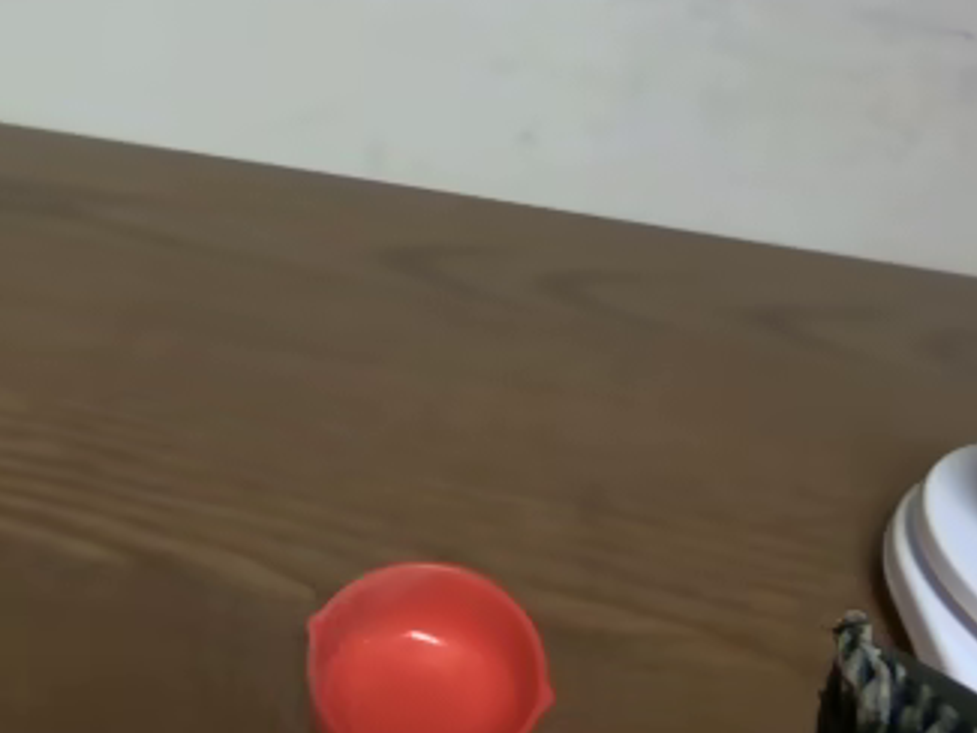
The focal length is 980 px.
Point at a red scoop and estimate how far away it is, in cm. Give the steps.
Position in the image: (428, 650)
Edge pixels: (323, 729), (531, 726)
Size in pixels = sqrt((531 - 323)^2 + (729 - 726)^2) = 208 px
Actual size: about 5.8 cm
Depth = focal length * actual size / size in pixels = 980 * 5.8 / 208 = 27.3 cm
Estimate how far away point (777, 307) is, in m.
0.517
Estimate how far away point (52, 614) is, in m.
0.299
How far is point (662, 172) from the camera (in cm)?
59.9
